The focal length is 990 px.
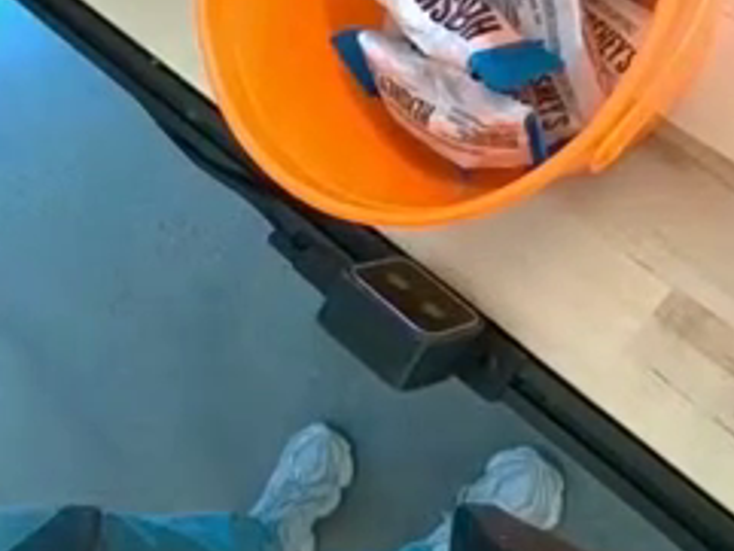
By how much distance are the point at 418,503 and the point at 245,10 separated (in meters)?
1.14

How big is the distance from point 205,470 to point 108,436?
220mm

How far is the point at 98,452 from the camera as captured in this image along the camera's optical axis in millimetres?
1697

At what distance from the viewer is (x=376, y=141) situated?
1.185ft

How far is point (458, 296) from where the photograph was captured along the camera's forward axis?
0.41 meters

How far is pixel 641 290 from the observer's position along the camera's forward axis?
378 millimetres

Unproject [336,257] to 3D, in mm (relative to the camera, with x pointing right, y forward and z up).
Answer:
(-14, 404, 7)

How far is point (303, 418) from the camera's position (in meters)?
1.48

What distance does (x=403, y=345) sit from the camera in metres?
0.36

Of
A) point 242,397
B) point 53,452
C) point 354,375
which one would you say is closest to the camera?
point 354,375

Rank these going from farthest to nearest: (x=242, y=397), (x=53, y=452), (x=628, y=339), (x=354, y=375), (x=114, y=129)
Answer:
(x=53, y=452) > (x=114, y=129) > (x=242, y=397) > (x=354, y=375) > (x=628, y=339)

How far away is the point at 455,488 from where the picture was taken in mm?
1365

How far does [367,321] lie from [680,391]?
11.3 cm

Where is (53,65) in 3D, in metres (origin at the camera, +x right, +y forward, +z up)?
(-0.548, 1.703, 0.367)

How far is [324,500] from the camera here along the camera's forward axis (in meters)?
1.41

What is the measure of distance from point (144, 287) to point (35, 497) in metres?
0.51

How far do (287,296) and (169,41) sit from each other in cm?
101.1

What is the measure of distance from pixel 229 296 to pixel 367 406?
285 millimetres

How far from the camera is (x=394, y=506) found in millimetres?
1410

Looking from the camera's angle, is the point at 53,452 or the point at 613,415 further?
the point at 53,452

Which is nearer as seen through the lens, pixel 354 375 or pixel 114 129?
pixel 354 375

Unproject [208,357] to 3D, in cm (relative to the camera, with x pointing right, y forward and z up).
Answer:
(-25.5, 156.3, -13.1)

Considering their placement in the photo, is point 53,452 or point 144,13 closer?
point 144,13
